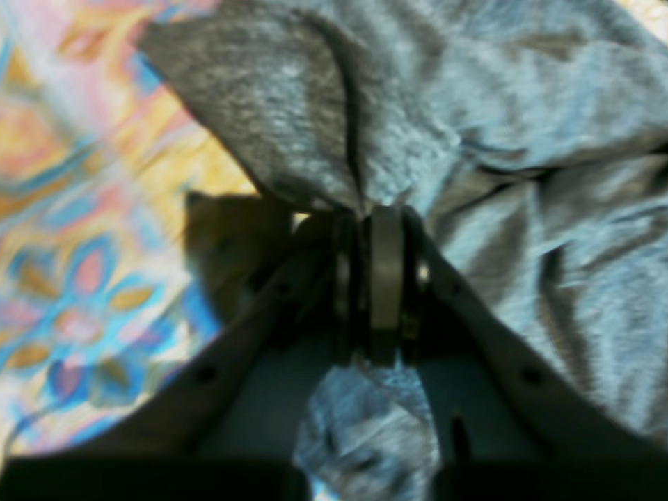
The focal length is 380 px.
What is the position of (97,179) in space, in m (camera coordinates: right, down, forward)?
(-0.084, -0.025, 0.146)

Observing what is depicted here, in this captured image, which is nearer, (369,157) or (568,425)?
(568,425)

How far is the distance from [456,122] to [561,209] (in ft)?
0.180

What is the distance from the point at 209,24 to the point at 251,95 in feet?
0.103

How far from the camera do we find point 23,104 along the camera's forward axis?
141 millimetres

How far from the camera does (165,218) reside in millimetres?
149

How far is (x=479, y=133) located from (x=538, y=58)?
0.129 feet

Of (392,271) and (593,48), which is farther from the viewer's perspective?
(593,48)

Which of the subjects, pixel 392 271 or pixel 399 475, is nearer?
pixel 392 271

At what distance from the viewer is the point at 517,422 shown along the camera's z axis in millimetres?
54

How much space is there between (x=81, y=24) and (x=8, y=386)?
0.437ft

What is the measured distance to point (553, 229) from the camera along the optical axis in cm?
13.9

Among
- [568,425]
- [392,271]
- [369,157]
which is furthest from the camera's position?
[369,157]

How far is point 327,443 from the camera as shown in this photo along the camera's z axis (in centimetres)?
14.9

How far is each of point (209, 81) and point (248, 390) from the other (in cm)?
11.0

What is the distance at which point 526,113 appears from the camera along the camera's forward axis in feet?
0.440

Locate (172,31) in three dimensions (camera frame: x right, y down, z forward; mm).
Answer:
(-56, -77, 141)

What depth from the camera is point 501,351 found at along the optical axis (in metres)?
0.066

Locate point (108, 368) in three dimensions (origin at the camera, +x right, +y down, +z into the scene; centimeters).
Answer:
(-8.5, 4.5, 15.4)

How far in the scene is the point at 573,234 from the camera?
0.139 meters

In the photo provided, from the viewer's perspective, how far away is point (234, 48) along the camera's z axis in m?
0.131

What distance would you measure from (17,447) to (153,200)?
0.108 metres

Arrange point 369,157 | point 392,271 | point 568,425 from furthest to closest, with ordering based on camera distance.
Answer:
point 369,157
point 392,271
point 568,425
